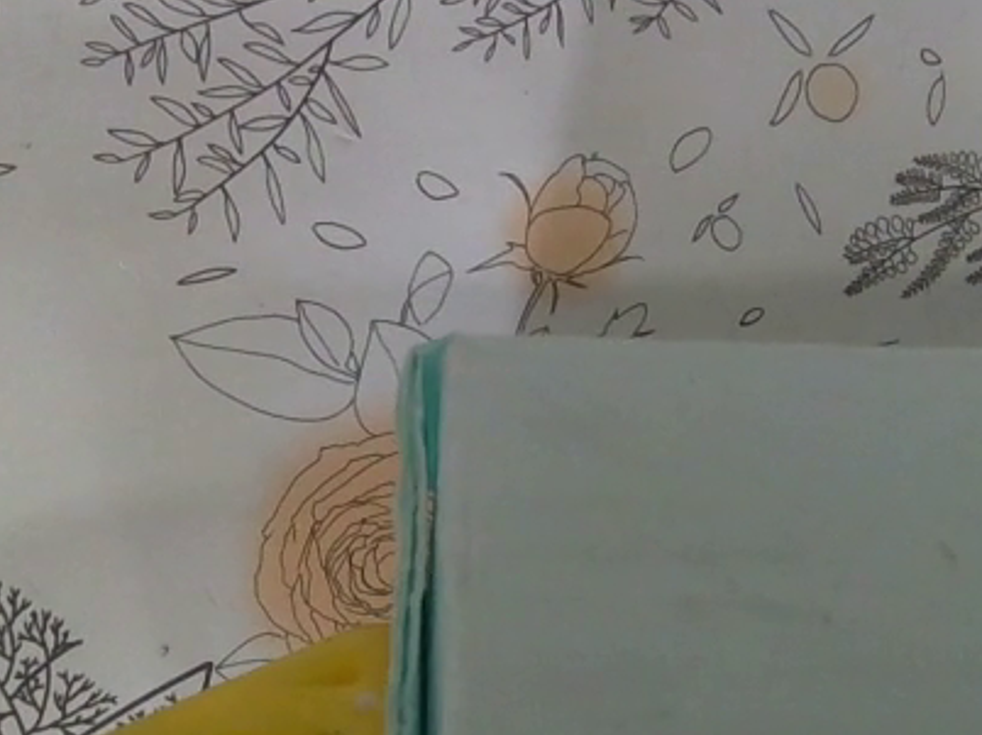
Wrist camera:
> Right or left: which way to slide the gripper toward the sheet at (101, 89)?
It's left for the sheet at (101, 89).
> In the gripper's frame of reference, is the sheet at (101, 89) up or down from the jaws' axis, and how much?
Go 1.7 inches up.
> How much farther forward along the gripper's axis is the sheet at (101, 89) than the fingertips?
The sheet at (101, 89) is 2.3 inches ahead.
